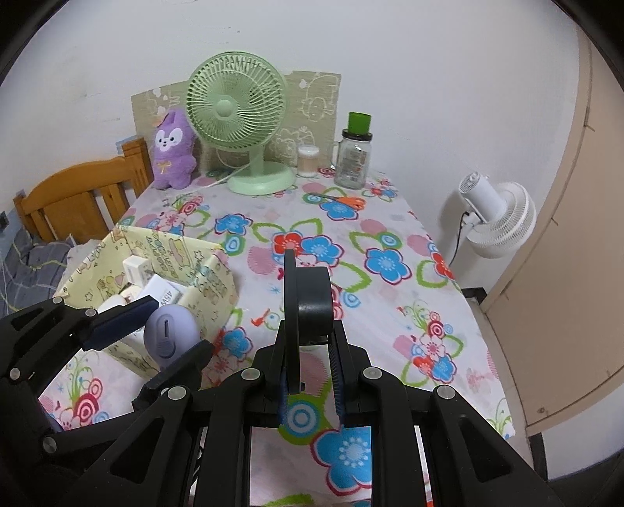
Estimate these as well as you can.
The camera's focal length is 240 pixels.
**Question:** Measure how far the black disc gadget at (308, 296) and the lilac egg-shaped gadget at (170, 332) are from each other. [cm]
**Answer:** Roughly 8.5 cm.

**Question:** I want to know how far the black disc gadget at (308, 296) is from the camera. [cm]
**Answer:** Roughly 11.0 cm.

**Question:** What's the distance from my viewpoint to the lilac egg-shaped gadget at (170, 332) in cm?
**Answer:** Roughly 11.9 cm.

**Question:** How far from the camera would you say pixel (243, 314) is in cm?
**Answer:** Roughly 29.5 cm.

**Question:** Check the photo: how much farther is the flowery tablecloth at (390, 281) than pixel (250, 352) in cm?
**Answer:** Roughly 9.1 cm.

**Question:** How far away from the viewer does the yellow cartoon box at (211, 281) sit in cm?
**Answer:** Roughly 22.9 cm.

